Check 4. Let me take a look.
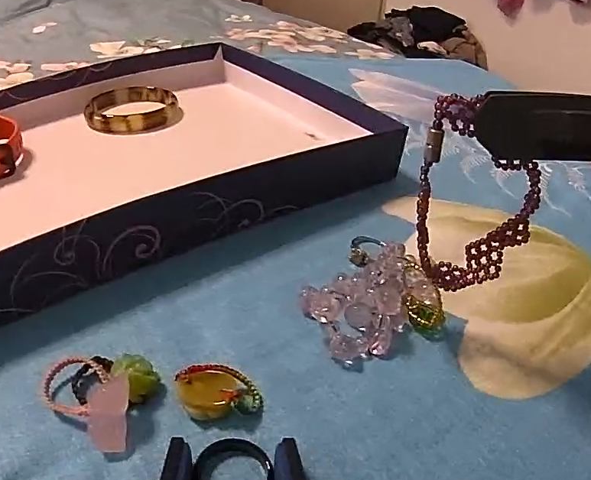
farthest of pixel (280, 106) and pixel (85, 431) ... pixel (280, 106)
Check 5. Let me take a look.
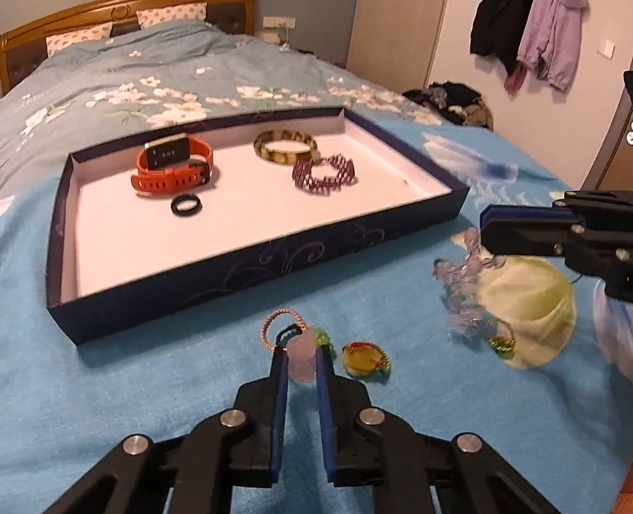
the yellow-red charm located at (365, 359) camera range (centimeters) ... 14.2
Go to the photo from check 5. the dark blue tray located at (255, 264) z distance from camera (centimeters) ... 16.1
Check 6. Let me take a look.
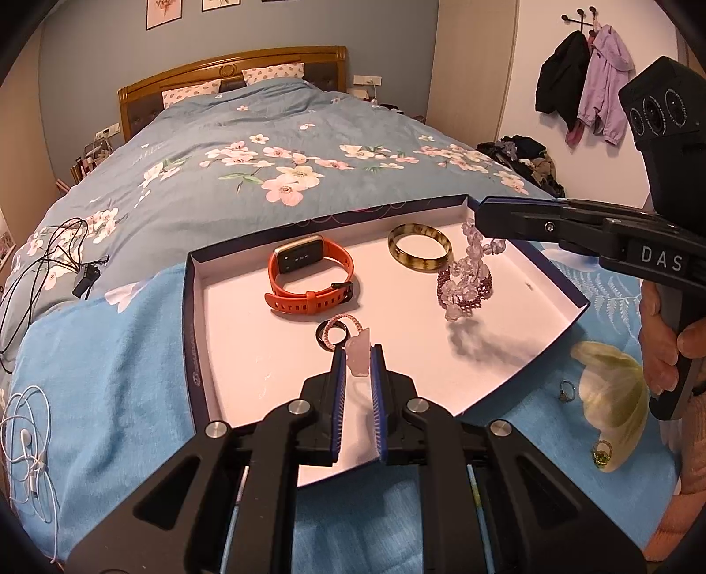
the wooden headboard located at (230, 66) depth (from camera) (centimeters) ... 129.5
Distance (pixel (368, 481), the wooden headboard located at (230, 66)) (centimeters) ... 220.9
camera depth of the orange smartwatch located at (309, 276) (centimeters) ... 21.9
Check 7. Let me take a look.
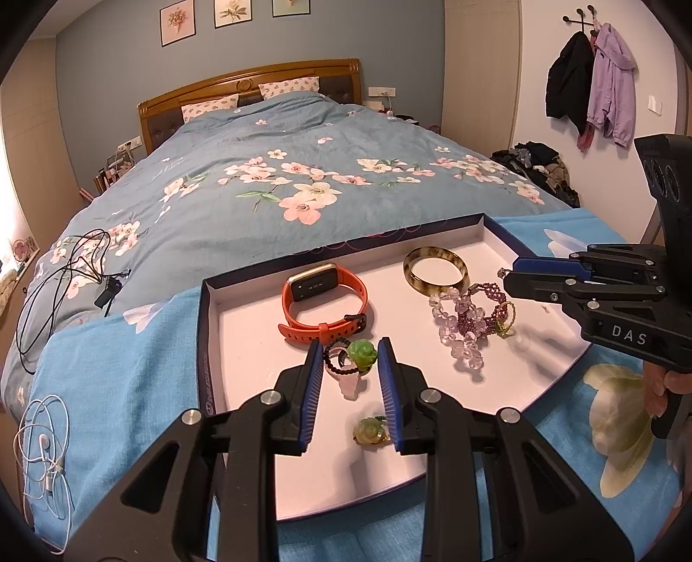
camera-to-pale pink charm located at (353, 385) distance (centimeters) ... 15.9
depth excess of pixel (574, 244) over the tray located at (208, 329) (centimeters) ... 10.3
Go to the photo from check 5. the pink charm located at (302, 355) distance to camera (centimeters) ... 12.5
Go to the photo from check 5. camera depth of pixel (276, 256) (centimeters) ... 16.6
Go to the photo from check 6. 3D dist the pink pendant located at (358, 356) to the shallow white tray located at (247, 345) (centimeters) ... 8.6
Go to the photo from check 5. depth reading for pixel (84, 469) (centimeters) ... 8.3
